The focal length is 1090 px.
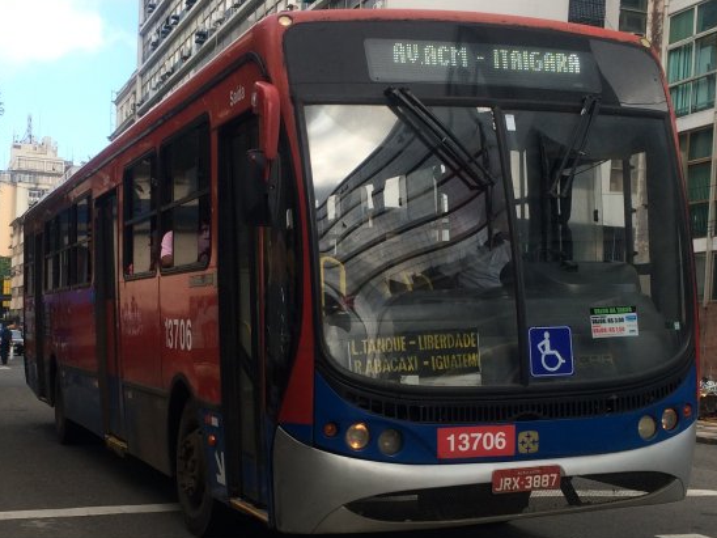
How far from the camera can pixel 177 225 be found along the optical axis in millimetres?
7893

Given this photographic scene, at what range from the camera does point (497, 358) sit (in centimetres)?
569

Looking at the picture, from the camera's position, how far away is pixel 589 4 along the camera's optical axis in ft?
134

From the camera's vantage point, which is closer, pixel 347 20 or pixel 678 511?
pixel 347 20

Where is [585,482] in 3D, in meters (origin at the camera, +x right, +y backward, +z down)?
(1.23, -5.91, 1.16)

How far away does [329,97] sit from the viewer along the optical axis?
5.84 meters

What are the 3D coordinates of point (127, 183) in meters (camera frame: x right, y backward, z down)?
(-2.00, -9.47, -0.74)

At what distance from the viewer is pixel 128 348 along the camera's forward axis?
932 centimetres

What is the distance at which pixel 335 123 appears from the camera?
5.81 meters

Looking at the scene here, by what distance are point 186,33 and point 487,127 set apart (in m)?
60.4

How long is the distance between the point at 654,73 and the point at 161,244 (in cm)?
381

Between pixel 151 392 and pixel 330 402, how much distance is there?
11.3 ft

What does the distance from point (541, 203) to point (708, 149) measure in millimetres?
23599

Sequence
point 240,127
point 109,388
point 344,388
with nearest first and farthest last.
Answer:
point 344,388, point 240,127, point 109,388

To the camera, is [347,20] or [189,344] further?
[189,344]

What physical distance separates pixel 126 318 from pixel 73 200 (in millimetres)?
3195

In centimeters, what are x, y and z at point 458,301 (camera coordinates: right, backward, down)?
(52, -570, 17)

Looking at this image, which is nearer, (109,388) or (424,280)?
(424,280)

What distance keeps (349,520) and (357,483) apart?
0.20 m

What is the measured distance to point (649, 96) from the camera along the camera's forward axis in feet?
21.2

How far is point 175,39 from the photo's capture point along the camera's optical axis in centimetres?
6630

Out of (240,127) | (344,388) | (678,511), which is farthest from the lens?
(678,511)

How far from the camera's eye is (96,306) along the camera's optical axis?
10659mm
